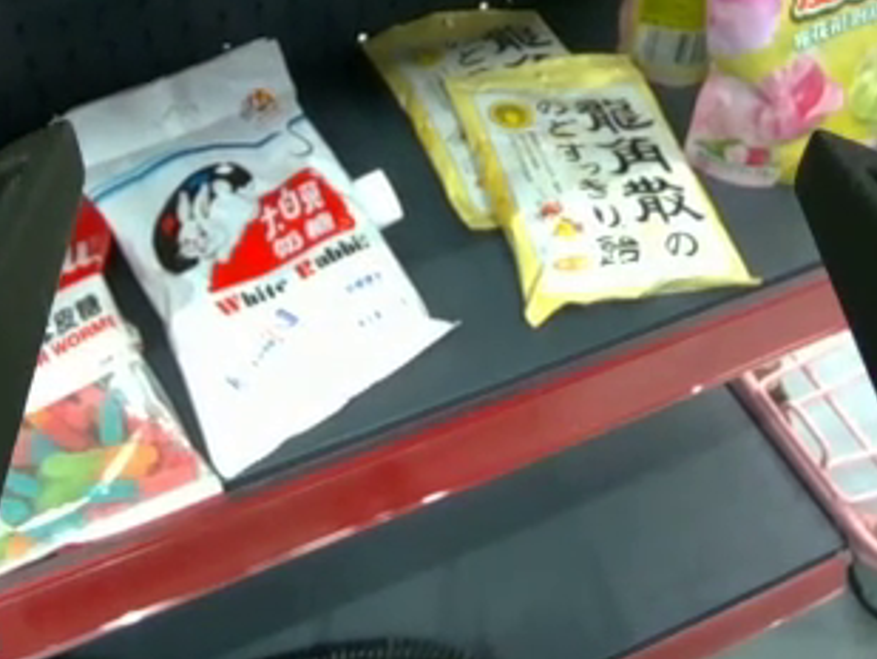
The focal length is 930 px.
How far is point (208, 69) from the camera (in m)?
0.540
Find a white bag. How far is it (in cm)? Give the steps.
Pixel: (273, 279)
Edge pixels: (152, 294), (345, 175)
Span in pixels = √((345 - 152)² + (294 - 175)²) = 227 px
True span ≈ 12.3 cm
Distance = focal length · true span / span in pixels = 930 · 12.3 / 227 = 50.4 cm
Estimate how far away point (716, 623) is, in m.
0.814
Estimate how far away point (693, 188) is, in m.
0.549
